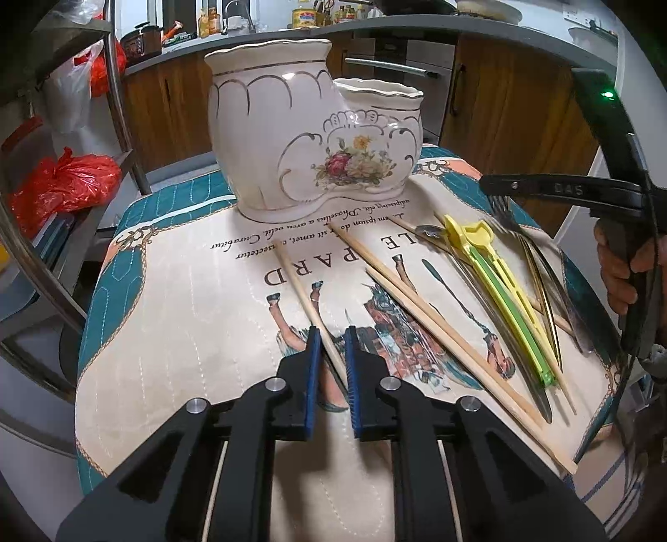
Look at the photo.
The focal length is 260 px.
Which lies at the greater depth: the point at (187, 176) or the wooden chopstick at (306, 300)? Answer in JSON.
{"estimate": "point at (187, 176)"}
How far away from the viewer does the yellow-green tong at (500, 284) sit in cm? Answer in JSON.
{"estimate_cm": 14.5}
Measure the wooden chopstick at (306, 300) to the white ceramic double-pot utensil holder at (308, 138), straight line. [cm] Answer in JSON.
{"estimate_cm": 9.8}
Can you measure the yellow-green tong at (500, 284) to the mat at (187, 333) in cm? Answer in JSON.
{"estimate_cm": 19.7}
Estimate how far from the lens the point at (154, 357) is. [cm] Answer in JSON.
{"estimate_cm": 11.4}
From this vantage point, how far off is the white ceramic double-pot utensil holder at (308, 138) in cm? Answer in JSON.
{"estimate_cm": 14.1}
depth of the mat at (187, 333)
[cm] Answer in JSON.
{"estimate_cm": 12.7}
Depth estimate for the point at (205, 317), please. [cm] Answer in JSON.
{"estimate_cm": 13.5}
